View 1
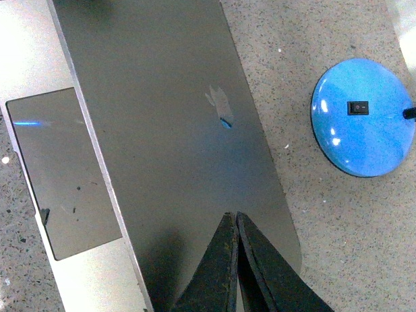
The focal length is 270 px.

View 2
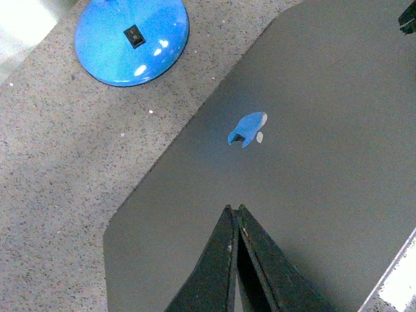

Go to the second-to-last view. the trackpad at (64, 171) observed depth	22 centimeters.
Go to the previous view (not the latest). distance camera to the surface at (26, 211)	22 centimeters.
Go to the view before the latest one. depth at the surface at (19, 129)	22 centimeters.
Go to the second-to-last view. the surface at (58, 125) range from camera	23 centimeters.
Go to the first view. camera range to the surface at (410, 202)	33 centimeters.
